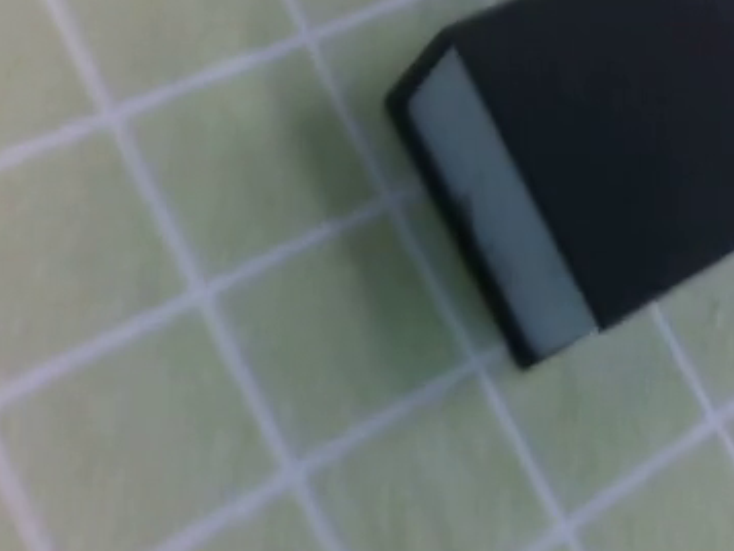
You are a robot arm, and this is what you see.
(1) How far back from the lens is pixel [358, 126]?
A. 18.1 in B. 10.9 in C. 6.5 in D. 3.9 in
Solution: B.
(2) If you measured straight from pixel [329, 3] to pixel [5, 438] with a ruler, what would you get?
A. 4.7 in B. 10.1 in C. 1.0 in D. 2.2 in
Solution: A.
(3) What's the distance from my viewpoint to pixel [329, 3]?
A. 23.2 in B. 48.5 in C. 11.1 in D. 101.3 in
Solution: C.
